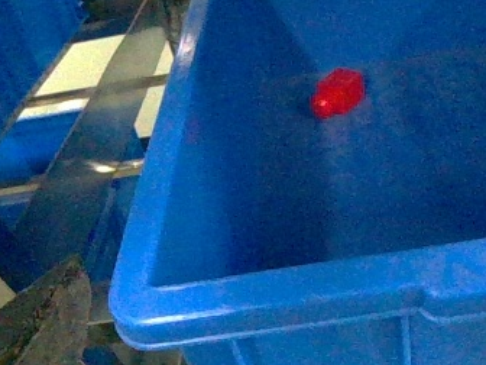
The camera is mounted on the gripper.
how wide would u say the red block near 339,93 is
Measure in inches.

1.8in wide.

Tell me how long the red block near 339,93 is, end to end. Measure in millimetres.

That's around 64mm.

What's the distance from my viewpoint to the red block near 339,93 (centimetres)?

I'd estimate 60.2cm.

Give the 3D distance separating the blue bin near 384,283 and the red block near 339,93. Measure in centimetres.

Straight line: 41.7cm.

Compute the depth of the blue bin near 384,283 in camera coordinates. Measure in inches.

Maybe 7.8in.

